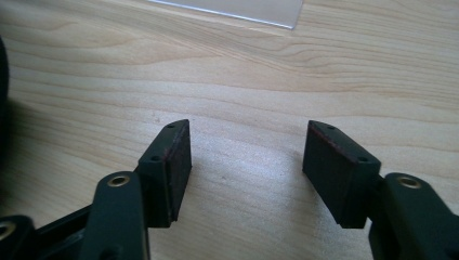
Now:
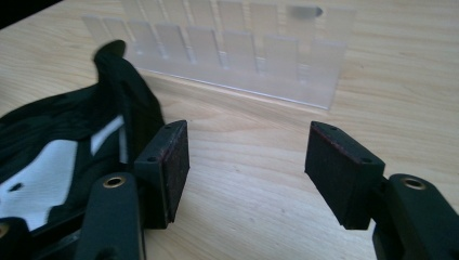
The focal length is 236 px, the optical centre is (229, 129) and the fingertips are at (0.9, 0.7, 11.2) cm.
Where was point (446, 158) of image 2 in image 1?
[445, 90]
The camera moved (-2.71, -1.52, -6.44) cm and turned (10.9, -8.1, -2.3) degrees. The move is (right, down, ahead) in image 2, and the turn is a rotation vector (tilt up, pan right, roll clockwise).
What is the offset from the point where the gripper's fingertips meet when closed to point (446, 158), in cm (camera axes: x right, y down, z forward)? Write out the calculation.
Same point in image 1: (445, 90)
Lens distortion: small
With the camera's turn undone = (445, 90) rotated by (-10.9, 8.1, 2.3) degrees = (514, 143)
Disparity in x = 514 − 446 = 68 px
Pixels from centre = 514 − 229 = 285 px
Depth = (focal length × move right − pixels from centre × move ahead) / disparity = (236 × (-2.71) − 285 × (-6.44)) / 68 = (-639.56 − (-1835.4)) / 68 = 1195.84 / 68 = 17.6 cm
Right of the camera ≈ 16.4 cm
Down from the camera ≈ 2.2 cm
From the fingertips = (right, down, depth) − fingertips = (16.4, 2.2, 17.6) − (0.9, 0.7, 11.2) = (15.5, 1.5, 6.4) cm
Would the fingertips close on that exact spot? no
